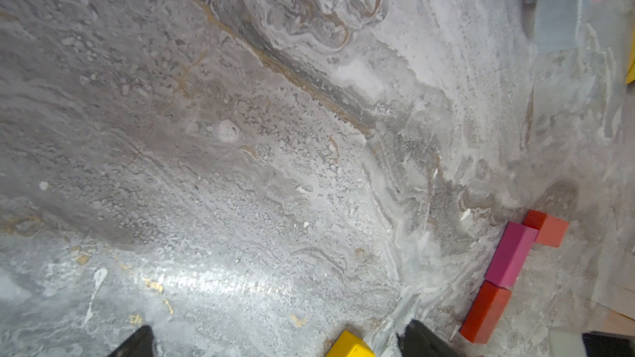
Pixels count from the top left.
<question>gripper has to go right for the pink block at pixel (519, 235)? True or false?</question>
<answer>true</answer>
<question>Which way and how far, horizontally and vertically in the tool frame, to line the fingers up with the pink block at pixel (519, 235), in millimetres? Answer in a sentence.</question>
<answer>The in-plane displacement from the gripper axis to the pink block at pixel (519, 235) amounts to 230 mm right and 61 mm down.</answer>
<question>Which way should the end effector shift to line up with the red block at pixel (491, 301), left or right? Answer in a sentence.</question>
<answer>To bring the tool in line with the red block at pixel (491, 301), nudge it right.</answer>
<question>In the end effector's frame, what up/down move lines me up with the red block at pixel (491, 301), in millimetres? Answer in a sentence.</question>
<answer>In gripper coordinates, the vertical correction needed to align with the red block at pixel (491, 301) is 123 mm down.</answer>
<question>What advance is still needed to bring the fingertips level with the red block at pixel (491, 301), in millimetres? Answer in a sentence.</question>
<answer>The approach-axis offset between the TCP and the red block at pixel (491, 301) is 119 mm.</answer>
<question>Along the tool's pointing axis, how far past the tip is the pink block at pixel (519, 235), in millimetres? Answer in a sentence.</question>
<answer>Only counting the approach direction, the pink block at pixel (519, 235) is forward of the fingertip plane by 138 mm.</answer>
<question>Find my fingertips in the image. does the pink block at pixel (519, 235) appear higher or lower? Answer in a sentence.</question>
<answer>The pink block at pixel (519, 235) is higher in the image.</answer>
